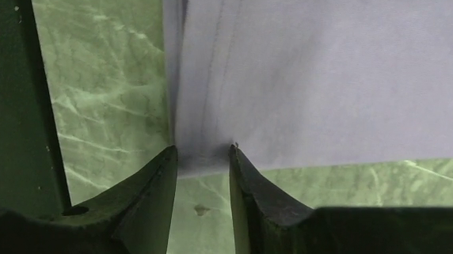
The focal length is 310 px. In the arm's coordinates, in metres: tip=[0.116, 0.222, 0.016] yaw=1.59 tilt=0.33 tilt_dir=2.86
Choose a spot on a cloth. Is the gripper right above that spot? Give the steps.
Cloth: pixel (318, 58)
Spot straight below the gripper: (200, 145)
Error right in the image ≈ 0.054 m
Error up in the image ≈ 0.043 m
Image right, in the arm's axes = (cos(yaw), sin(yaw)) = (cos(1.59), sin(1.59)) = (-0.019, 1.000)
Image up, in the arm's axes = (-sin(yaw), cos(yaw)) = (-1.000, -0.019)
Move = error right × image right + error up × image up = 0.054 × (-0.019, 1.000) + 0.043 × (-1.000, -0.019) = (-0.044, 0.053) m
Goal = tip + move = (0.116, 0.222) + (-0.044, 0.053) = (0.072, 0.275) m
Length of the move = √((-0.044)² + 0.053²) = 0.069 m
Lined up (within 0.02 m)? 0.069 ≥ 0.02, so no
